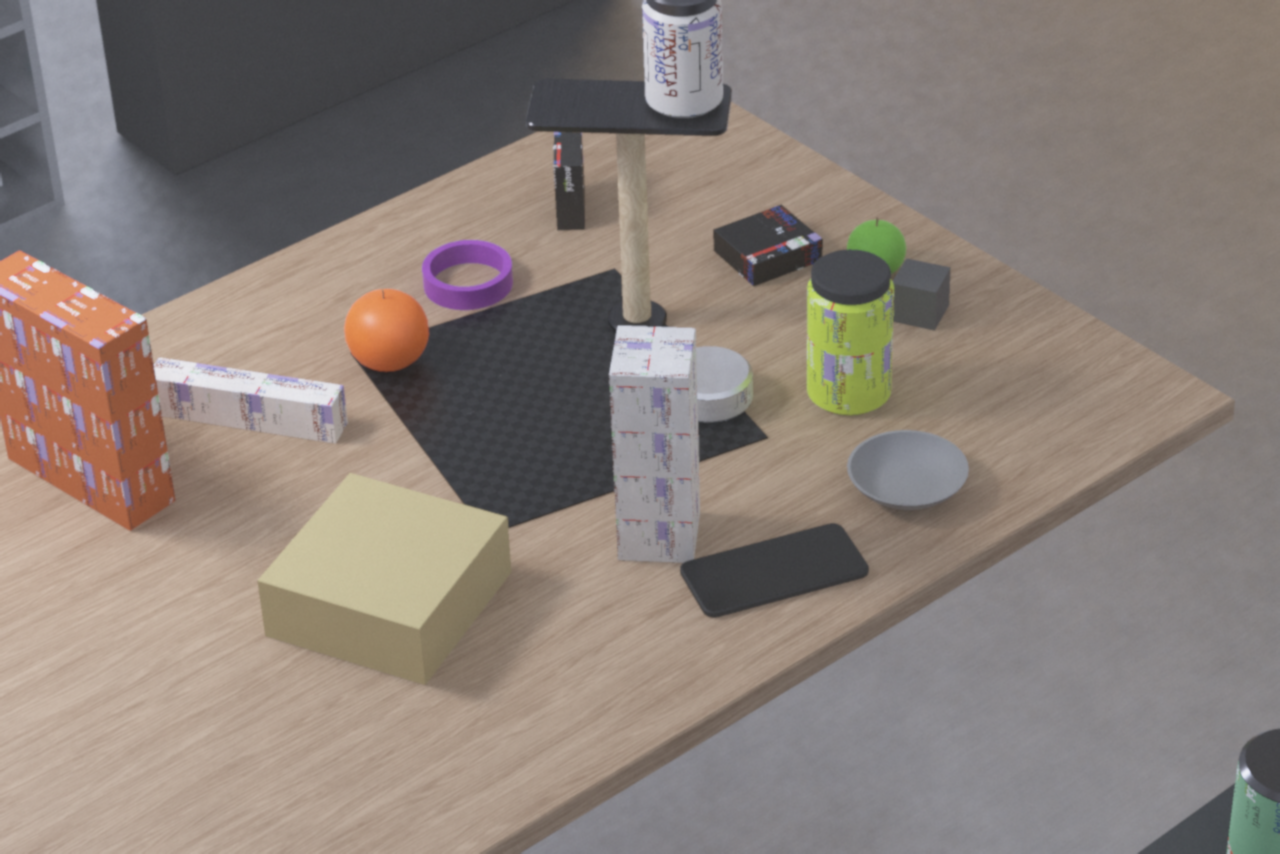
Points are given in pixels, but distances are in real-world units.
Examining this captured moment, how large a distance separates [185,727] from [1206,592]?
1550 millimetres

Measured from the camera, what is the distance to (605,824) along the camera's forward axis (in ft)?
11.299

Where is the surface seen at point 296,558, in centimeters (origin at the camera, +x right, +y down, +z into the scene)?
(-30.4, 11.6, 269.1)

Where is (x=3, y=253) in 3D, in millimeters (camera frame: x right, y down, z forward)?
(-918, -250, 4389)

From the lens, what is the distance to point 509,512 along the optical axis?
2.834 m

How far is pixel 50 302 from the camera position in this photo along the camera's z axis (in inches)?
108.62

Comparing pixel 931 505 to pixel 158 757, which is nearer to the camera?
pixel 158 757

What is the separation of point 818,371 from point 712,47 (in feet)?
1.071

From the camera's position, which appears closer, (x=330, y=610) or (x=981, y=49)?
(x=330, y=610)

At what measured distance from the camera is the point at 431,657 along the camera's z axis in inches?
104.33

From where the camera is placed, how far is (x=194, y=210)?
446.2 centimetres

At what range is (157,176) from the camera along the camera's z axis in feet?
14.888

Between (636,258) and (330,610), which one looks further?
(636,258)

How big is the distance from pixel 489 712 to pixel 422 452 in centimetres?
37.3

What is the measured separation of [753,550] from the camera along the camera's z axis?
2.771 m

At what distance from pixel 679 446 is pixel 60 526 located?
23.63 inches

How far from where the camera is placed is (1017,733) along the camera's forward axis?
3.540m
